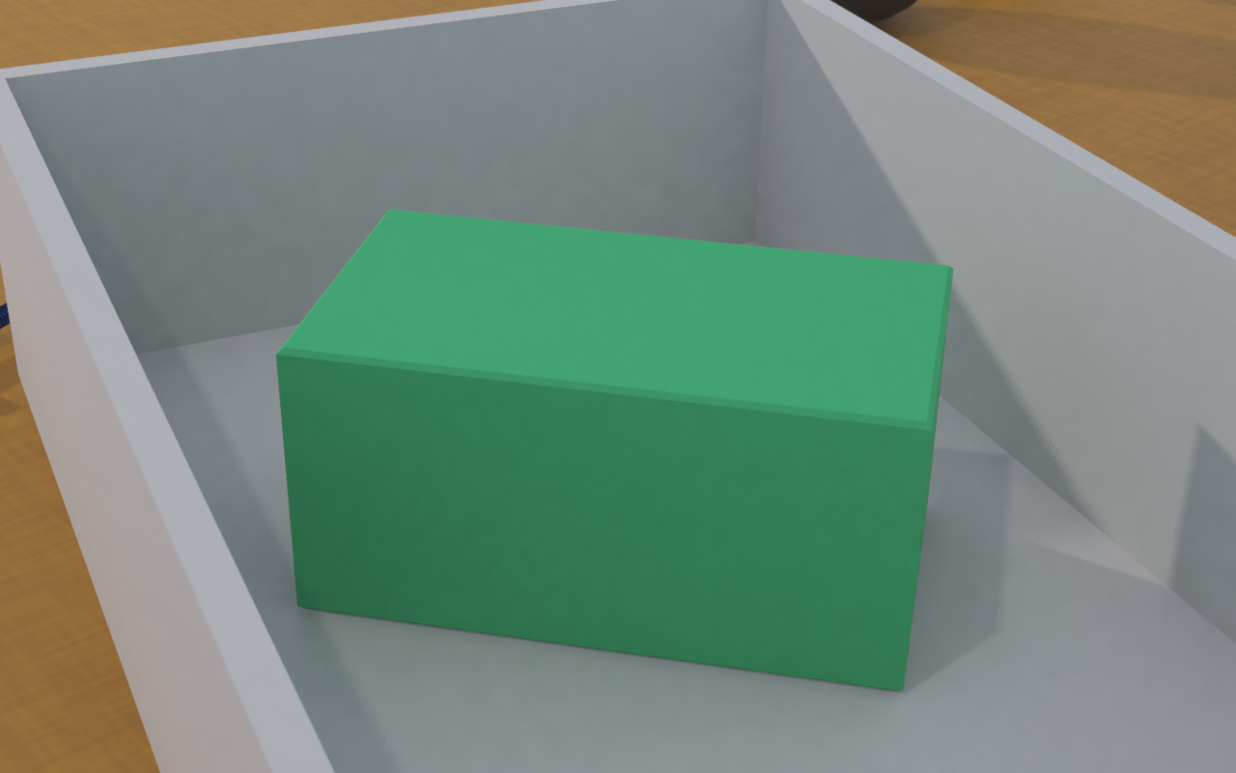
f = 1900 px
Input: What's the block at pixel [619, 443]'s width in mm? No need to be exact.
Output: 116
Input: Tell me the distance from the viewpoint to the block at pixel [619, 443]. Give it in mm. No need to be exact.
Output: 332
